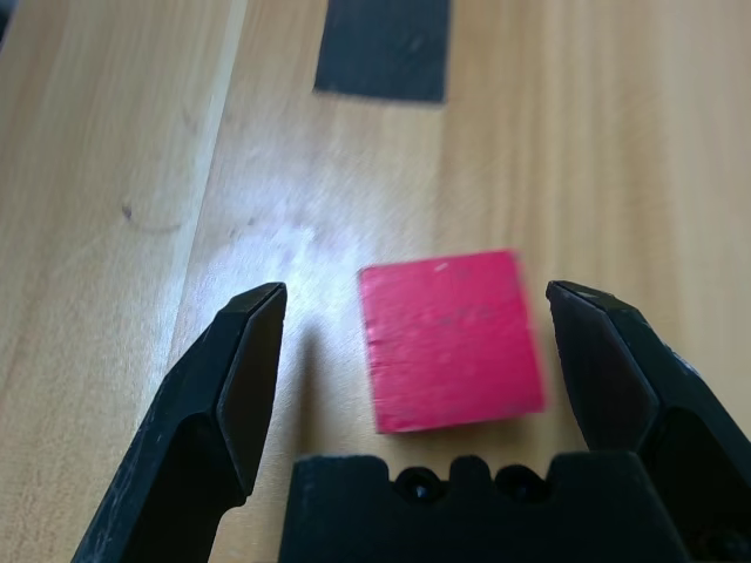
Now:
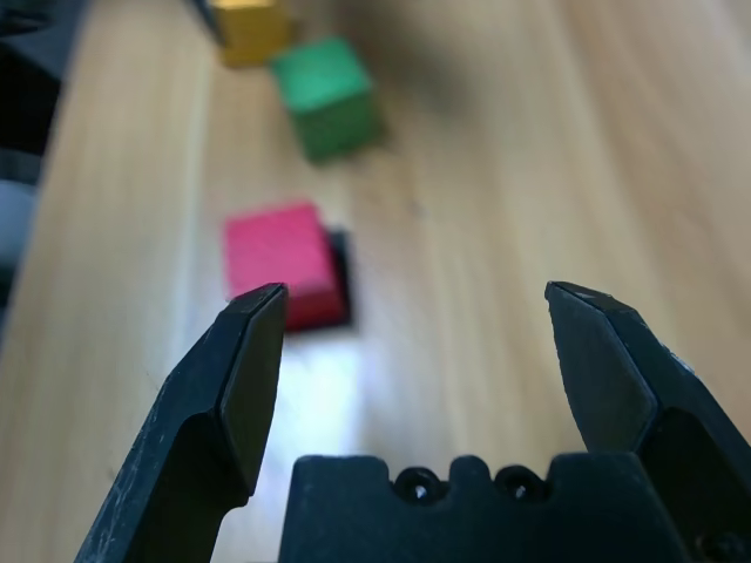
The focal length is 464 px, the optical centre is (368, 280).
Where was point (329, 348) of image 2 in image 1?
[405, 110]
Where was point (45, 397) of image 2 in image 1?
[49, 100]
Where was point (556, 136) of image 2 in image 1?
out of view
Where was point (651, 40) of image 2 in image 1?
out of view
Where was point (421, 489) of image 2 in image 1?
on the gripper
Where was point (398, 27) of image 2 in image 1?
out of view
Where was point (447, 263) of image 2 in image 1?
[565, 44]
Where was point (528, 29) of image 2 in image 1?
out of view
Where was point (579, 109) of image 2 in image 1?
out of view
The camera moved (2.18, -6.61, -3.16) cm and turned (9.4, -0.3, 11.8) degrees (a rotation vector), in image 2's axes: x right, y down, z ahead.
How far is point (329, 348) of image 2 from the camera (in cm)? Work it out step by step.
Same point in image 1: (405, 110)
Lens distortion: small
With the camera's turn undone = (405, 110) rotated by (-9.4, 0.3, -11.8) degrees = (379, 188)
Shift in y = 188 - 348 = -160 px
Pixels from centre = 188 - 280 = -92 px
Depth = (focal length × move down - pixels from centre × move ahead) / shift = (464 × (-6.61) - (-92) × (-3.16)) / (-160) = (-3067.04 - 290.72) / (-160) = -3357.76 / (-160) = 21.0 cm
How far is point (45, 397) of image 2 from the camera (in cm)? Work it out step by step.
Same point in image 1: (49, 100)
Lens distortion: small
With the camera's turn undone = (49, 100) rotated by (-9.4, 0.3, -11.8) degrees = (43, 248)
Shift in y = 248 - 397 = -149 px
Pixels from centre = 248 - 280 = -32 px
Depth = (focal length × move down - pixels from centre × move ahead) / shift = (464 × (-6.61) - (-32) × (-3.16)) / (-149) = (-3067.04 - 101.12) / (-149) = -3168.16 / (-149) = 21.3 cm
